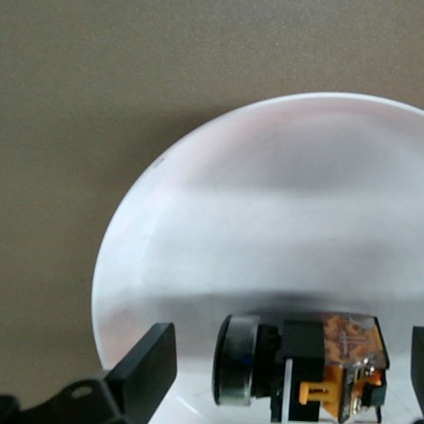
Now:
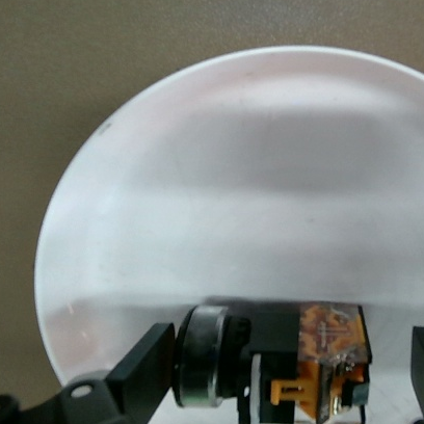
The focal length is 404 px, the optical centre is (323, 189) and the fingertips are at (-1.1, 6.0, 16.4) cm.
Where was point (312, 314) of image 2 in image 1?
[333, 324]
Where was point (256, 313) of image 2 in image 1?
[284, 321]
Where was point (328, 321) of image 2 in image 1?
[348, 330]
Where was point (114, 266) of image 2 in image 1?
[160, 275]
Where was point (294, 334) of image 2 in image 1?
[319, 342]
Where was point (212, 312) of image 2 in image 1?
[246, 321]
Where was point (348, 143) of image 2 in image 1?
[368, 172]
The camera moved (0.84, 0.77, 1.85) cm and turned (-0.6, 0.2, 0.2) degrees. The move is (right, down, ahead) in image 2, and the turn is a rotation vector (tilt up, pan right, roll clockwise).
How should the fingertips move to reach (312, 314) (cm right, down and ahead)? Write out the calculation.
Match in image 1: (333, 324)
Lens distortion: small
Without the rotation = (333, 324) rotated by (0.6, -0.2, -0.2) degrees = (332, 319)
Parallax in x = 332 - 312 = 20 px
Pixels from centre = 332 - 323 = 9 px
Depth = (focal length * move right - pixels from centre * move ahead) / parallax = (404 * 0.84 - 9 * 1.85) / 20 = (339.36 - 16.65) / 20 = 322.71 / 20 = 16.1 cm
Right of the camera = (x - centre x) * depth / focal length = (312 - 323) * 16.1 / 404 = -0.4 cm
Down from the camera = (y - centre y) * depth / focal length = (314 - 189) * 16.1 / 404 = 5.0 cm
Offset = (right, down, depth) - fingertips = (-0.4, 5.0, 16.1) - (-1.1, 6.0, 16.4) = (0.7, -1.0, -0.3) cm
Between the fingers? maybe
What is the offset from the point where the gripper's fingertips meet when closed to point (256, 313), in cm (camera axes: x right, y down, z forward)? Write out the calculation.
Match in image 1: (284, 321)
Lens distortion: small
Without the rotation = (284, 321) rotated by (0.6, -0.2, -0.2) degrees = (283, 317)
Parallax in x = 283 - 256 = 27 px
Pixels from centre = 283 - 323 = -40 px
Depth = (focal length * move right - pixels from centre * move ahead) / parallax = (404 * 0.84 - (-40) * 1.85) / 27 = (339.36 - (-74)) / 27 = 413.36 / 27 = 15.3 cm
Right of the camera = (x - centre x) * depth / focal length = (256 - 323) * 15.3 / 404 = -2.5 cm
Down from the camera = (y - centre y) * depth / focal length = (313 - 189) * 15.3 / 404 = 4.7 cm
Offset = (right, down, depth) - fingertips = (-2.5, 4.7, 15.3) - (-1.1, 6.0, 16.4) = (-1.4, -1.3, -1.1) cm
Between the fingers? maybe
